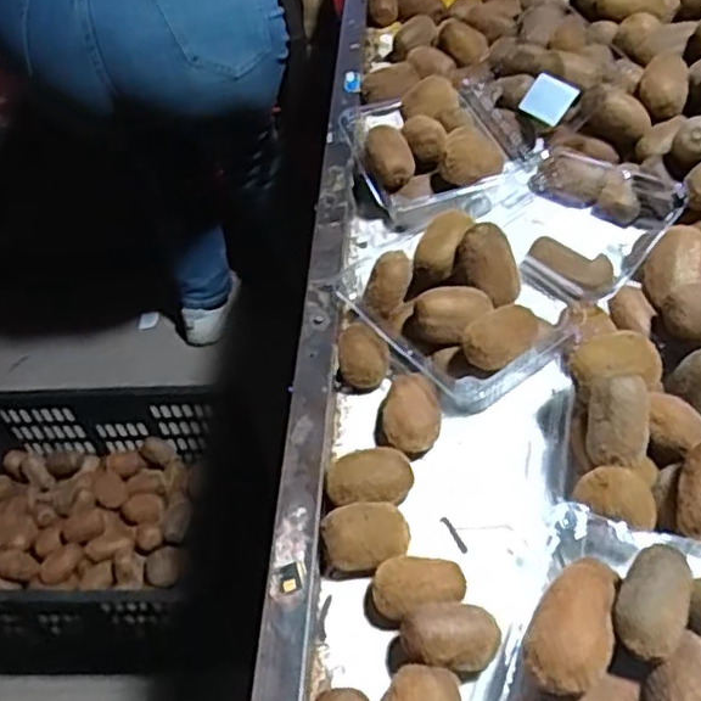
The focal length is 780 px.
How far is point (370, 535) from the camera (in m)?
0.505
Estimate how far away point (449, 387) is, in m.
0.578
